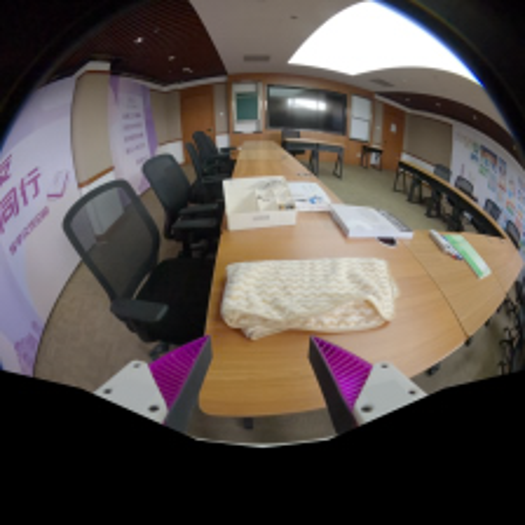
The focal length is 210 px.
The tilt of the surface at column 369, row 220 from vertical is 89 deg.
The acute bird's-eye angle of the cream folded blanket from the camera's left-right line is 2 deg.
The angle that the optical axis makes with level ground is 39 deg.
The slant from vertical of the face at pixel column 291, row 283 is 89 deg.
